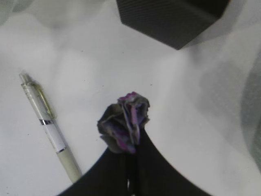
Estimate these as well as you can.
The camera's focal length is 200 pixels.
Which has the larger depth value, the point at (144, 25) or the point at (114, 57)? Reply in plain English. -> The point at (114, 57) is deeper.
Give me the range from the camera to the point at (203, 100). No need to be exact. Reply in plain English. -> 223 millimeters or so.
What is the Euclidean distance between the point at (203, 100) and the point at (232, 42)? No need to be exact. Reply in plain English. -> Straight line: 69 millimeters.
